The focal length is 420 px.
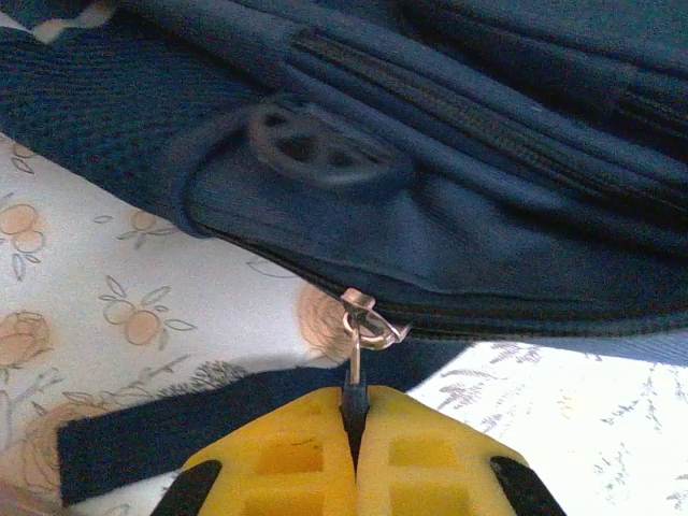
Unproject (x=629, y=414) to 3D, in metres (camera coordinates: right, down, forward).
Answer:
(0.133, 0.074, 0.196)

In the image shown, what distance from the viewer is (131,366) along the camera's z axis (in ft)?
0.49

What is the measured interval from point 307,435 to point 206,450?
1.7 centimetres

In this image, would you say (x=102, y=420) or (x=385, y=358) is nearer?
(x=102, y=420)

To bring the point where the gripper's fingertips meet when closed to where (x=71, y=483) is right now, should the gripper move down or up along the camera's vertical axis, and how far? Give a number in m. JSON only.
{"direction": "down", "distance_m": 0.038}

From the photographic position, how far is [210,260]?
0.17 m

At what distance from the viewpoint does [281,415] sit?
0.256 feet

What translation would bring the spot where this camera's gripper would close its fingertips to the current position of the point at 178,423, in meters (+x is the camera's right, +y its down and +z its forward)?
(-0.061, 0.023, 0.052)

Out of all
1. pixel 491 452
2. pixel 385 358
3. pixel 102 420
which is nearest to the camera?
pixel 491 452

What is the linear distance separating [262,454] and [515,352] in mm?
152

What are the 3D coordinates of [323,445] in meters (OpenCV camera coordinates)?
(-0.004, 0.031, 0.070)

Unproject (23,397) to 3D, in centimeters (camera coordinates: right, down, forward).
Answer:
(-10.8, 4.6, 13.8)

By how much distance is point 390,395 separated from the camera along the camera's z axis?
3.42 inches

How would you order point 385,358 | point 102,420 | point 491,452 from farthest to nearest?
point 385,358
point 102,420
point 491,452

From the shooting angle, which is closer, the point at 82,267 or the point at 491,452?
the point at 491,452

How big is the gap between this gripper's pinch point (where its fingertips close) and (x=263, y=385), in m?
0.07

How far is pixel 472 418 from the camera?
0.18 m

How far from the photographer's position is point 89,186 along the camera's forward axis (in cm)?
16.3

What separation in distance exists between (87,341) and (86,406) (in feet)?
0.07

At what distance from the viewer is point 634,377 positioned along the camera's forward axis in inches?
7.96

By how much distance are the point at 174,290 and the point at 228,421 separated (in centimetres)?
5.3

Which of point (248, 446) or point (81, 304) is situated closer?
point (248, 446)

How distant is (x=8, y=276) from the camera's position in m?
0.15

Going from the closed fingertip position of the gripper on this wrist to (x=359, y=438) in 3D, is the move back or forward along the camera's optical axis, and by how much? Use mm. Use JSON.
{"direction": "back", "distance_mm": 24}

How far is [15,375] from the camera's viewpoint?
0.458 feet

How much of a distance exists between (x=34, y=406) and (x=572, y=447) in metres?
0.21
